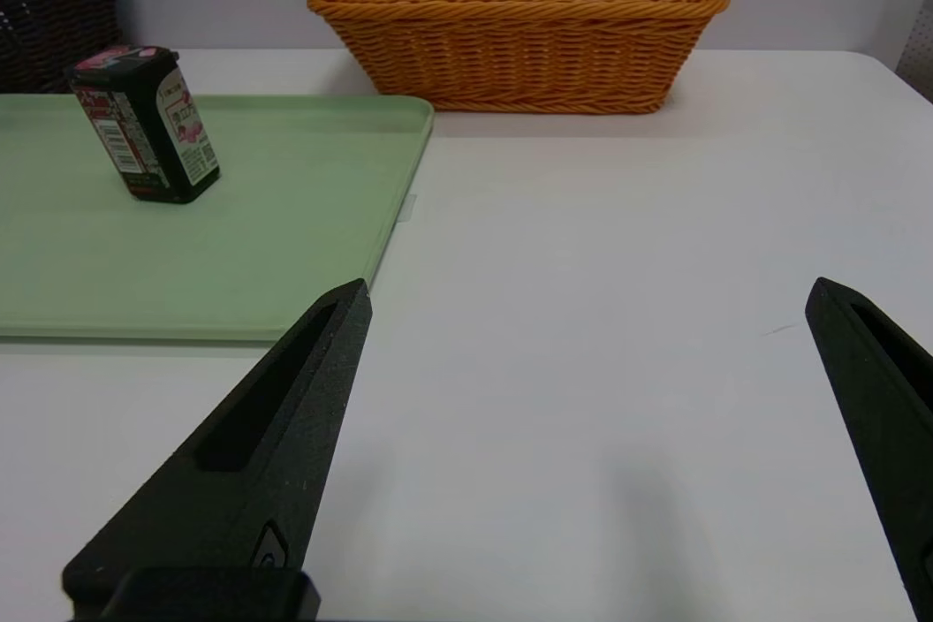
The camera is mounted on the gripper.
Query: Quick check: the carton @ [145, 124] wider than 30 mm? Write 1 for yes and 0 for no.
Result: 1
